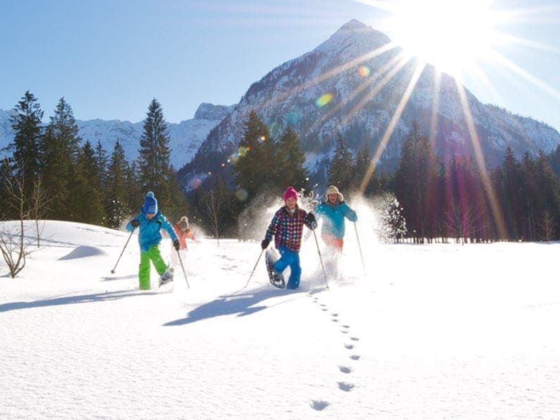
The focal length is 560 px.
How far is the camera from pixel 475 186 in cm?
6778

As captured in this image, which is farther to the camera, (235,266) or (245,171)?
(245,171)

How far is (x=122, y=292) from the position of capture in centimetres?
740

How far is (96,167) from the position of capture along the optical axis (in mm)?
49968

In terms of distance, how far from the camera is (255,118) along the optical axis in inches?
1791

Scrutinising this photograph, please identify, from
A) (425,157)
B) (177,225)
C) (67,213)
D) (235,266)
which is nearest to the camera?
(177,225)

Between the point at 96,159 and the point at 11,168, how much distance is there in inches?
634

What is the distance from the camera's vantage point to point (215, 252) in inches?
775

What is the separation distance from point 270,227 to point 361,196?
4787 centimetres

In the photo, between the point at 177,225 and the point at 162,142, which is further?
the point at 162,142

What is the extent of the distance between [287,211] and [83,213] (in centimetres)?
3467

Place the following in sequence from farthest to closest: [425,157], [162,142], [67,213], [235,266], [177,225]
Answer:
[425,157], [162,142], [67,213], [235,266], [177,225]

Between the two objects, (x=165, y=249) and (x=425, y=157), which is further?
(x=425, y=157)

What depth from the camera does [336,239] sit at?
10124mm

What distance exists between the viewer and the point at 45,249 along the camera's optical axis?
17686mm

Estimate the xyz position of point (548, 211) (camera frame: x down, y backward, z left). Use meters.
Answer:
(0.08, -67.89, -27.29)

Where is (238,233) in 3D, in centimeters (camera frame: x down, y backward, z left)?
(178, -4400, 346)

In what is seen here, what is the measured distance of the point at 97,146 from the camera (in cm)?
5534

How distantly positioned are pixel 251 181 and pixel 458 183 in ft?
100

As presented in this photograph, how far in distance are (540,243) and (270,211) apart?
15.7 m

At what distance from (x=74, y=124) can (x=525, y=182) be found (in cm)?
4958

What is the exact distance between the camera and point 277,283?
9000 mm

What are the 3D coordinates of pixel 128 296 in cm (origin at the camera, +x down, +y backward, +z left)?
(111, -692, 194)
